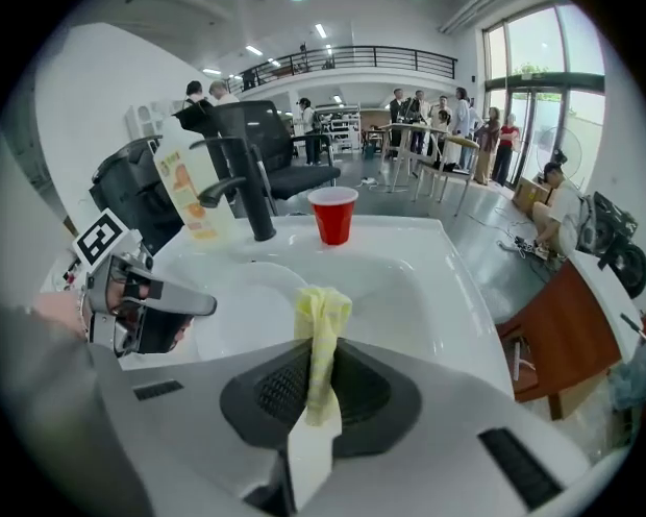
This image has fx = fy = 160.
(1) Which is nearer in depth, the spot at (265, 179) or the spot at (233, 157)?
Solution: the spot at (233, 157)
(2) What's the range from the camera to the spot at (455, 359)? (Unit: metres) Roughly is fine.
Solution: ~0.11 m
(3) Quick check: how far is the spot at (233, 157) from the spot at (216, 334)? (Unit: metres) Roughly is fine.
Solution: ~0.24 m
(4) Estimate how far from the lens the spot at (283, 253) is. (Unit: metres) Roughly is fine.
Solution: ~0.27 m
(5) distance from camera to the spot at (344, 159)? (Unit: metres) Roughly is fine.
Solution: ~3.44 m
(6) Tell which is farther away: the spot at (216, 334) or the spot at (216, 211).
Solution: the spot at (216, 211)
(7) what is distance between the spot at (216, 211) and the spot at (283, 253)
(Unit: metres) Roughly is fine.
Solution: ~0.17 m
